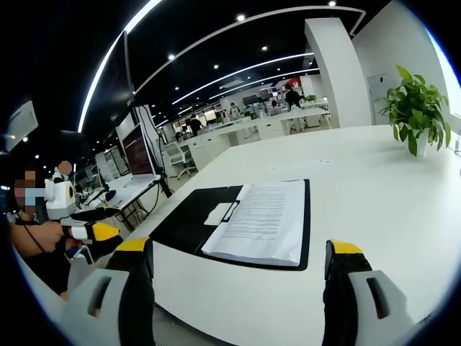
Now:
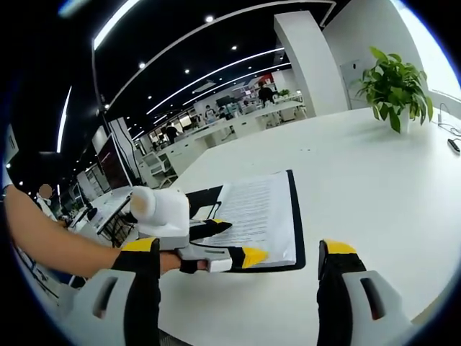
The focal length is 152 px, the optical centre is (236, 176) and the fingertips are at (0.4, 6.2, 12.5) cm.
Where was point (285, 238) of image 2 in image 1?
[293, 241]
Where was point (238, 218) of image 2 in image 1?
[252, 217]
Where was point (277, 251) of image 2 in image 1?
[284, 252]
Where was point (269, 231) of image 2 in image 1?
[279, 232]
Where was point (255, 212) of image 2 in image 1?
[269, 214]
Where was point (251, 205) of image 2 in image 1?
[266, 207]
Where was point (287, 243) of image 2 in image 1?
[294, 245]
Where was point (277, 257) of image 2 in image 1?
[283, 257]
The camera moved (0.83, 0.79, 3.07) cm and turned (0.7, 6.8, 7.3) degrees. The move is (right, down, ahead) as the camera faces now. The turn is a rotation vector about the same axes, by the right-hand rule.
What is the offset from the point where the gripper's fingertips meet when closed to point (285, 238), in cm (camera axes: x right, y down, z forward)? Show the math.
Match in image 1: (293, 241)
Lens distortion: too large to triangulate
Depth ≈ 23.8 cm
Right of the camera ≈ 8.5 cm
Down from the camera ≈ 10.7 cm
From the fingertips = (right, down, depth) − fingertips = (8.5, 10.7, 23.8) − (0.4, 6.2, 12.5) = (8.1, 4.5, 11.3) cm
Between the fingers? no
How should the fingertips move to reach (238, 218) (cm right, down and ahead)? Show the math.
Match in image 1: (252, 217)
Lens distortion: small
Corrected for the turn = (252, 217) rotated by (-0.7, -6.8, -7.3) degrees = (239, 217)
Parallax in x = 239 − 238 = 1 px, too small to triangulate
Depth ≈ 34.2 cm
Right of the camera ≈ 0.4 cm
Down from the camera ≈ 9.6 cm
From the fingertips = (right, down, depth) − fingertips = (0.4, 9.6, 34.2) − (0.4, 6.2, 12.5) = (0.0, 3.4, 21.7) cm
Between the fingers? no
